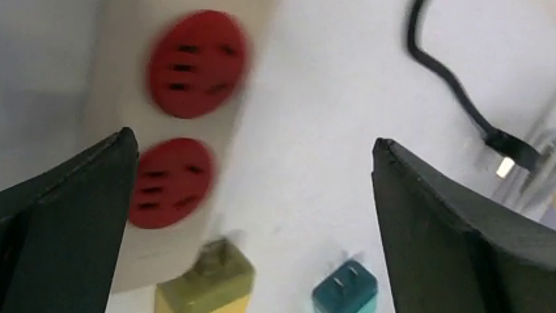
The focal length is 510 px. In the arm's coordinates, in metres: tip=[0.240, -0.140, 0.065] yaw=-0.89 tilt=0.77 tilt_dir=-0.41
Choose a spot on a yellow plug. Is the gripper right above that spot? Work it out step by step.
Yellow plug: pixel (200, 299)
Going straight down, the gripper lands at: (207, 109)
Offset right in the picture ≈ -0.004 m
Offset up in the picture ≈ -0.108 m
Picture right, in the arm's axes = (cos(yaw), sin(yaw)) = (cos(-0.89), sin(-0.89)) = (0.629, -0.777)
Picture up, in the arm's axes = (-sin(yaw), cos(yaw)) = (0.777, 0.629)
Move = offset right × picture right + offset up × picture up = -0.004 × (0.629, -0.777) + (-0.108) × (0.777, 0.629) = (-0.086, -0.065) m
New position = tip + move = (0.240, -0.140) + (-0.086, -0.065) = (0.154, -0.205) m
Distance to move = √((-0.086)² + (-0.065)²) = 0.108 m
Lined up (within 0.02 m)? 0.108 ≥ 0.02, so no
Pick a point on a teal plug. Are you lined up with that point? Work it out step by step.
Teal plug: pixel (344, 300)
Going straight down, the gripper lands at: (207, 109)
Offset right in the picture ≈ 0.105 m
Offset up in the picture ≈ -0.211 m
Picture right, in the arm's axes = (cos(yaw), sin(yaw)) = (cos(-0.89), sin(-0.89)) = (0.629, -0.777)
Picture up, in the arm's axes = (-sin(yaw), cos(yaw)) = (0.777, 0.629)
Move = offset right × picture right + offset up × picture up = 0.105 × (0.629, -0.777) + (-0.211) × (0.777, 0.629) = (-0.098, -0.214) m
New position = tip + move = (0.240, -0.140) + (-0.098, -0.214) = (0.142, -0.354) m
Distance to move = √((-0.098)² + (-0.214)²) = 0.235 m
Lined up (within 0.02 m)? 0.235 ≥ 0.02, so no
